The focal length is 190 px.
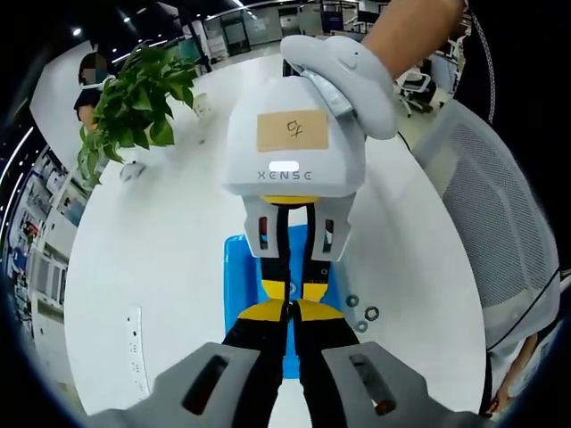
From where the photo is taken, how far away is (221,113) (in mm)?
534

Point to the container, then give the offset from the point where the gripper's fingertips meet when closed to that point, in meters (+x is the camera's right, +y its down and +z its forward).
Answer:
(235, 285), offset (-0.067, 0.027, 0.093)

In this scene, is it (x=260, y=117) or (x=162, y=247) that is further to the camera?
(x=162, y=247)

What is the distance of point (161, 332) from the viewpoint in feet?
0.68

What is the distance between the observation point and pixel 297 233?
0.729ft

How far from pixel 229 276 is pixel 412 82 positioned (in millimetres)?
2275

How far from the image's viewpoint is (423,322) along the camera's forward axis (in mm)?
173

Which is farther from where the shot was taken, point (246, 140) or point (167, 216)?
point (167, 216)

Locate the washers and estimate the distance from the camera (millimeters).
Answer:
[371, 313], 198 millimeters

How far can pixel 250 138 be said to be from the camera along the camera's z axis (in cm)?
6.5

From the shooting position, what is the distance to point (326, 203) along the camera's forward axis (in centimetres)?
13.3

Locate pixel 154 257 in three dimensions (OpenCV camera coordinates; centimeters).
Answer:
(-25.4, 8.0, 28.5)

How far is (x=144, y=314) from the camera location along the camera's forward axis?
8.85 inches

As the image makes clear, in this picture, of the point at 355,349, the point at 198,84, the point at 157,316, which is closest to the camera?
the point at 355,349

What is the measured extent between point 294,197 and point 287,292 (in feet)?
0.34

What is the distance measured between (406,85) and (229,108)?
1.92 m

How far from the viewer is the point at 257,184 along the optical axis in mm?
68

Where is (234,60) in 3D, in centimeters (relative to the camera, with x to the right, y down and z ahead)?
(-145.9, -411.0, 359.7)
